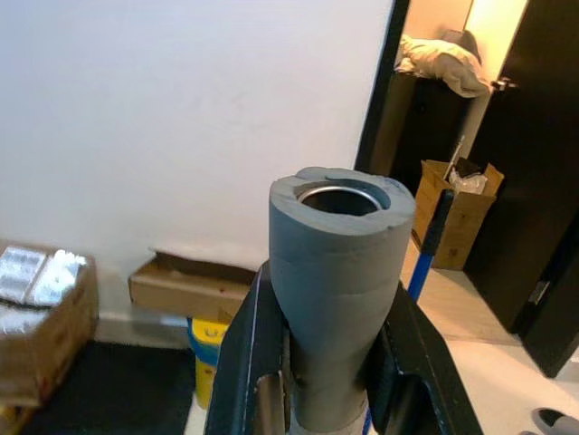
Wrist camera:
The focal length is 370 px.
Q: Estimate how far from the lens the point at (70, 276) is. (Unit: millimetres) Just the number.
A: 963
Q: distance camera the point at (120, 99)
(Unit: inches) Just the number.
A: 33
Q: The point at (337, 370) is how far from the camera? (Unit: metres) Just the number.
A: 0.07
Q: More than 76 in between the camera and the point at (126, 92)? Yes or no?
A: No.
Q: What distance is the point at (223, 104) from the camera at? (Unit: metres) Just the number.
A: 0.86
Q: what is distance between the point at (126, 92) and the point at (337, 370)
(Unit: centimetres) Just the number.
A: 90
